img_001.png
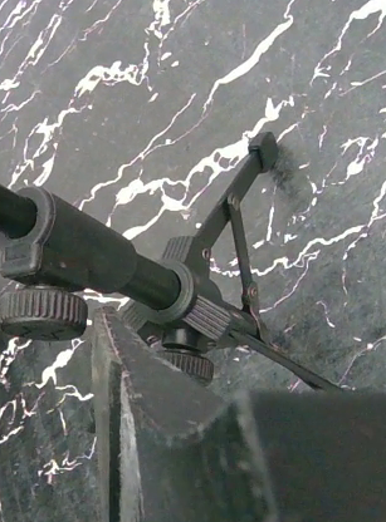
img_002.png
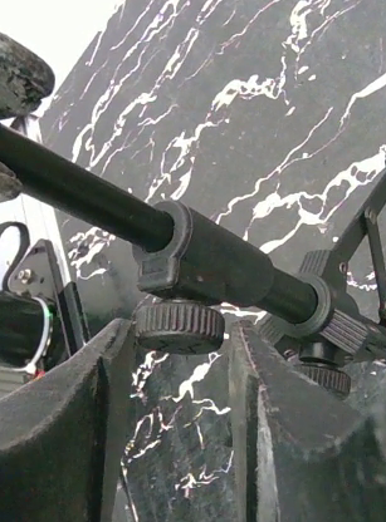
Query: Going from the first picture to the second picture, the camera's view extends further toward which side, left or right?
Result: Left.
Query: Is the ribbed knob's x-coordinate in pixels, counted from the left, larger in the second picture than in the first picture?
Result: Yes.
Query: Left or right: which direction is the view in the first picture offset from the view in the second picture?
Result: Right.
